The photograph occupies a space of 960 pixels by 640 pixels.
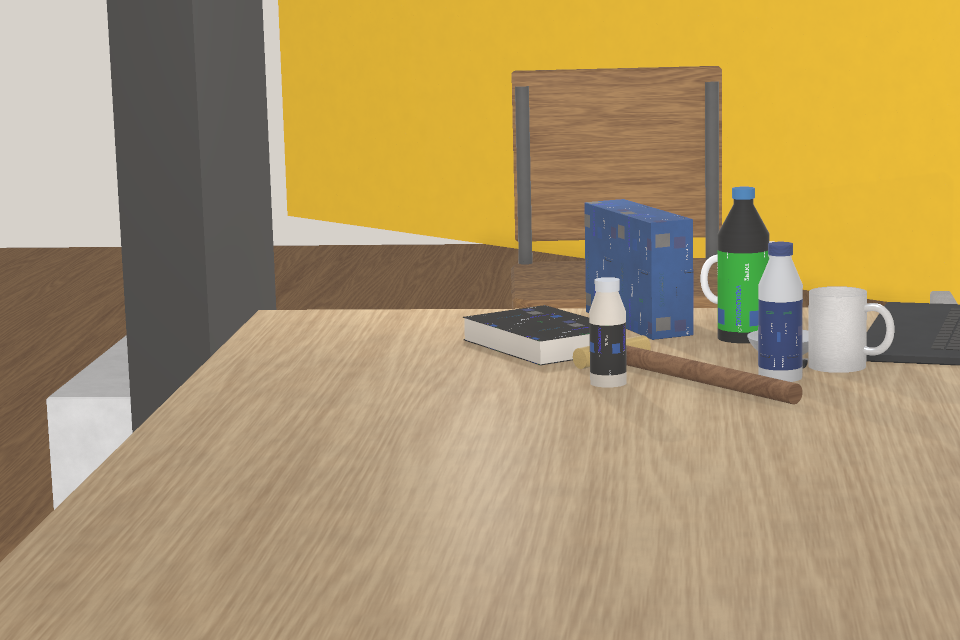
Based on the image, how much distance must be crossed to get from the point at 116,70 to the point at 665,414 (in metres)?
1.618

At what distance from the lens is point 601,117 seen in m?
4.252

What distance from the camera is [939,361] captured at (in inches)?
104.08

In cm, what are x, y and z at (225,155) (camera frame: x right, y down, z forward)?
(-47.0, -30.4, 391.4)

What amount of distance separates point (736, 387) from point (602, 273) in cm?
48.3

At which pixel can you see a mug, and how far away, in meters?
(842, 329), 2.607 meters

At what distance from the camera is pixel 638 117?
425.1 cm

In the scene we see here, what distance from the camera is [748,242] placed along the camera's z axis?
9.085 feet

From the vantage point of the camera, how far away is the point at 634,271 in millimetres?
2862

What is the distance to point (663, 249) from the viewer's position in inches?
110.75

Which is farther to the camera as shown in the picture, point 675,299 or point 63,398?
point 63,398

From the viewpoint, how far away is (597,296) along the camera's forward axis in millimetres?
2563

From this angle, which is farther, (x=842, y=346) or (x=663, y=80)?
(x=663, y=80)

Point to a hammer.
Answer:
[699,372]

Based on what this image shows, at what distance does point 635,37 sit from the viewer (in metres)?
6.694

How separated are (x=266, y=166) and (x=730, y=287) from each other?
5.579ft

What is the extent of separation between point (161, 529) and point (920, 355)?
3.490 feet

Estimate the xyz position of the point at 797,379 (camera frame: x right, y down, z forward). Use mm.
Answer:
(387, 73, 2581)

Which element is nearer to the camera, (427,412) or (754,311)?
(427,412)
